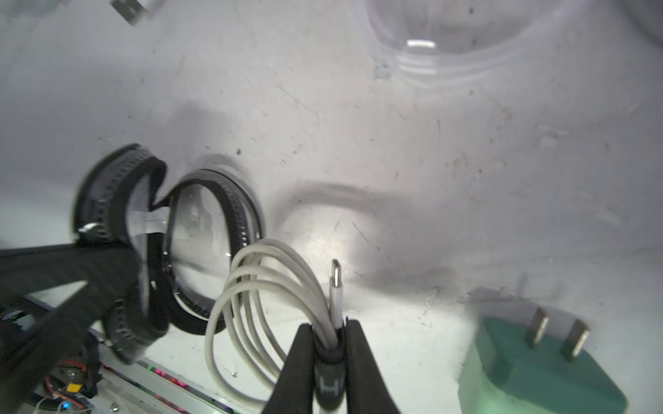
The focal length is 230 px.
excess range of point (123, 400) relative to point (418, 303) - 12 cm.
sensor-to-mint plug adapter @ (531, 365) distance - 9 cm.
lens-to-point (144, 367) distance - 22 cm.
